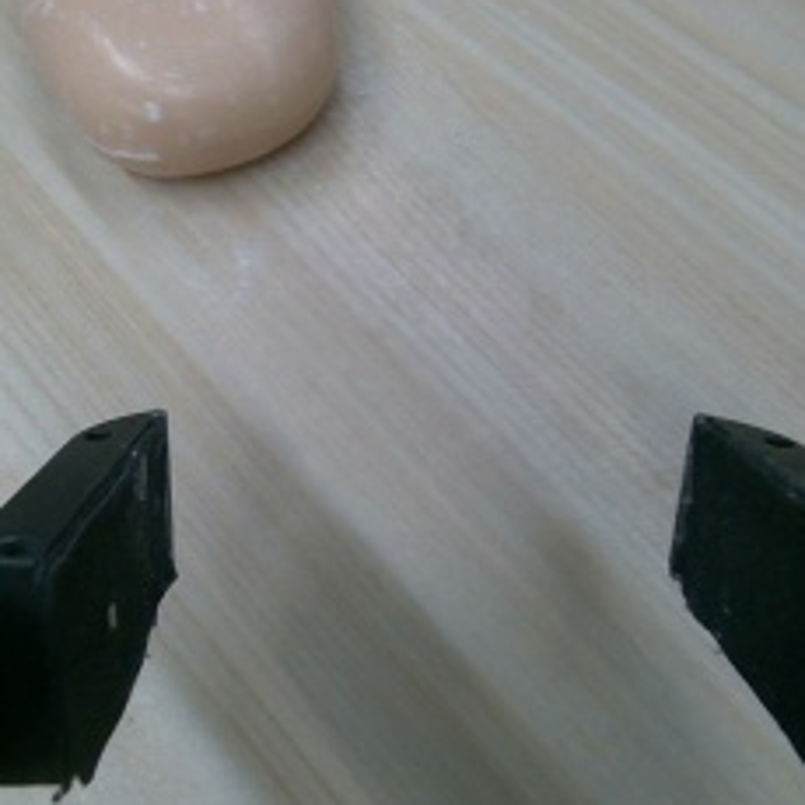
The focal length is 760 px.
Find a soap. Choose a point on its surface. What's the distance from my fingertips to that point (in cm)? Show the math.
Where the fingertips would meet: pixel (408, 446), depth ≈ 11.2 cm
Soap: pixel (180, 68), depth ≈ 12.5 cm
Forward = object depth - fingertip depth = 12.5 - 11.2 = 1.3 cm
Right of the fingertips ≈ -3.7 cm
Down from the fingertips ≈ -6.2 cm
Total distance = sqrt(forward^2 + right^2 + down^2) = sqrt(1.3^2 + (-3.7)^2 + (-6.2)^2) = 7.3 cm
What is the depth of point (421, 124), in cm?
14.8
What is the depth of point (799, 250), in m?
0.136
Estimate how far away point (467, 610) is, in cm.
12.2
